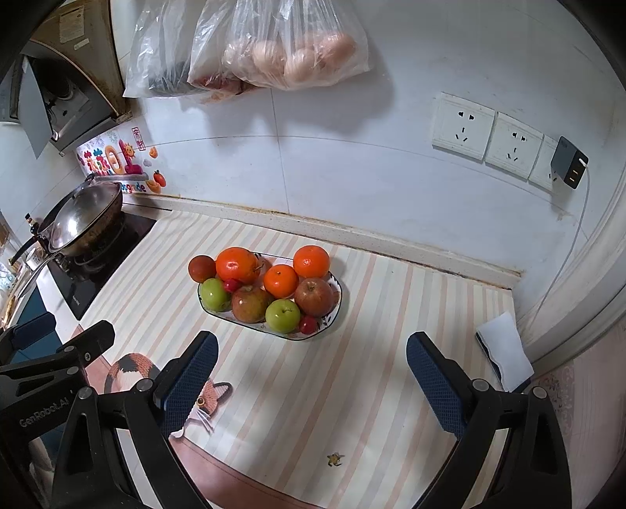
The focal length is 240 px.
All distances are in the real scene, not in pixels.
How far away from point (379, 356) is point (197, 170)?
571mm

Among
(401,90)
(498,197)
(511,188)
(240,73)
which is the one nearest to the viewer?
(240,73)

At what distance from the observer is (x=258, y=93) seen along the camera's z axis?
1.080ft

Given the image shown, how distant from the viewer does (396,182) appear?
1.227 feet

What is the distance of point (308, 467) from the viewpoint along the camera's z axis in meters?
0.25

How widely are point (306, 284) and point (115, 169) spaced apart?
0.89 meters

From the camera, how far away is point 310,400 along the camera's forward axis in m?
0.32

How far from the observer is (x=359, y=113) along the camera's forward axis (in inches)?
12.09

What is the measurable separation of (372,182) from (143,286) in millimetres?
548

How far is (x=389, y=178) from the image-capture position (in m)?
0.38

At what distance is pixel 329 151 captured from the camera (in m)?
0.38

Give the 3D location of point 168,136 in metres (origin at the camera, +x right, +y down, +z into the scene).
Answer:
(-0.354, -0.318, 0.460)

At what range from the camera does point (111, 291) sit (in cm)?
46.8

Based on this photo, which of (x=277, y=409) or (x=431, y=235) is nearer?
(x=277, y=409)

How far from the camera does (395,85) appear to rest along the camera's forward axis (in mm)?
251

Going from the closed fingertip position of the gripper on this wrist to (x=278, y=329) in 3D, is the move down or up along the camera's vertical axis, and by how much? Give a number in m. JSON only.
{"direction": "down", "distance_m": 0.058}

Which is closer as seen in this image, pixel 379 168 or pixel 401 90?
pixel 401 90

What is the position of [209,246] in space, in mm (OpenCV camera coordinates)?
(-244, -46, 545)

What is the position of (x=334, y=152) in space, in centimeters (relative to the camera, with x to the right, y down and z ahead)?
(3.9, -19.0, 37.7)

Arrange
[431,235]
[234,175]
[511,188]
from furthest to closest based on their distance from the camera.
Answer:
[234,175]
[431,235]
[511,188]

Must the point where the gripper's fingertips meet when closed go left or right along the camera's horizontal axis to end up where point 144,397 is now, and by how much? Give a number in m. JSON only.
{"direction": "left", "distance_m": 0.059}

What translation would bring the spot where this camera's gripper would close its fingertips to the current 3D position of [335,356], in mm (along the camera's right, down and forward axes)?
(36, 107, 235)

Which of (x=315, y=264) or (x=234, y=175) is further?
(x=234, y=175)

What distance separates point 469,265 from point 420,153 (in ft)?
0.83

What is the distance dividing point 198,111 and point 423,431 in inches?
27.54

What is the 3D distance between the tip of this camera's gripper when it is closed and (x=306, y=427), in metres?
0.26

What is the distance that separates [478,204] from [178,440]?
0.63 metres
